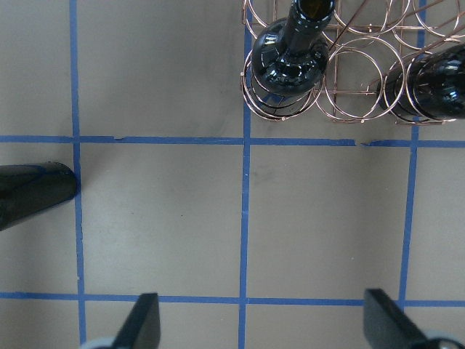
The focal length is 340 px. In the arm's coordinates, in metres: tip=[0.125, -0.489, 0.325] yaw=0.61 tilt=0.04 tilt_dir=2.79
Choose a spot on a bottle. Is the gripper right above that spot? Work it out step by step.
Bottle: at (437, 75)
Where the gripper would land: (248, 200)
Offset right in the picture ~ 0.174 m
Offset up in the picture ~ 0.139 m
Picture right, in the arm's axes = (cos(yaw), sin(yaw)) = (cos(0.61), sin(0.61)) = (0.820, 0.573)
Picture up, in the arm's axes = (-sin(yaw), cos(yaw)) = (-0.573, 0.820)
Move = offset right * picture right + offset up * picture up = 0.174 * (0.820, 0.573) + 0.139 * (-0.573, 0.820) = (0.063, 0.214) m
Target = tip + move = (0.125, -0.489) + (0.063, 0.214) = (0.188, -0.275) m
Distance to move = sqrt(0.063**2 + 0.214**2) = 0.223 m
Lined up (within 0.02 m)? 0.223 >= 0.02, so no
